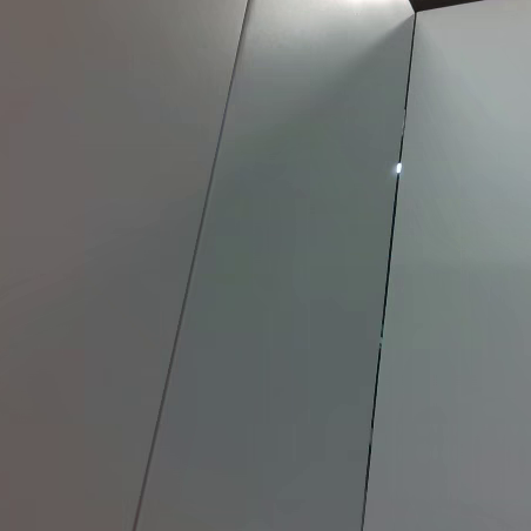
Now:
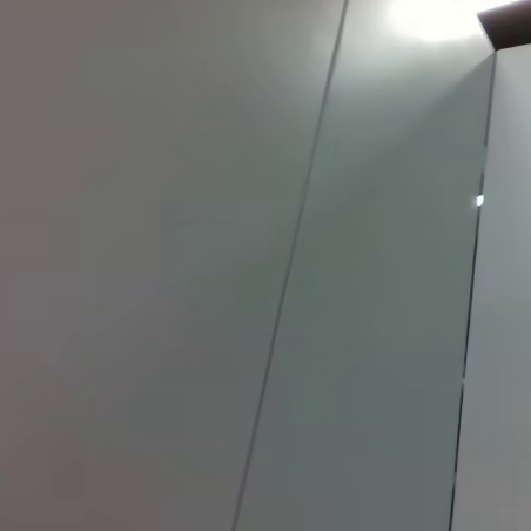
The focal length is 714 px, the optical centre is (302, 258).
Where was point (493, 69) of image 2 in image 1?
[414, 32]
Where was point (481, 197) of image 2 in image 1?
[399, 165]
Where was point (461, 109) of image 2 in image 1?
[380, 71]
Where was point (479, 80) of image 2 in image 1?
[399, 43]
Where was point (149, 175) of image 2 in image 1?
[42, 130]
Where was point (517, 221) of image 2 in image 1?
[435, 185]
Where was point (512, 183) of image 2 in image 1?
[431, 147]
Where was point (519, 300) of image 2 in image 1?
[436, 263]
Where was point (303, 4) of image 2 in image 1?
out of view
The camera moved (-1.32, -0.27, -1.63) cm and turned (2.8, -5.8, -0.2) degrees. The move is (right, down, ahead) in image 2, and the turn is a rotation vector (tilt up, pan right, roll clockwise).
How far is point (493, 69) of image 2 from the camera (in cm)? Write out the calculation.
In image 1: (414, 32)
Lens distortion: small
Corrected for the turn = (414, 32) rotated by (-2.8, 5.8, 0.2) degrees = (488, 66)
Shift in x = 488 - 493 = -5 px, too small to triangulate
Depth ≈ 114.9 cm
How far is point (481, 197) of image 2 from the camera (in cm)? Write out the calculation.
In image 1: (399, 165)
Lens distortion: small
Corrected for the turn = (399, 165) rotated by (-2.8, 5.8, 0.2) degrees = (473, 199)
Shift in x = 473 - 481 = -8 px, too small to triangulate
Depth ≈ 106.6 cm
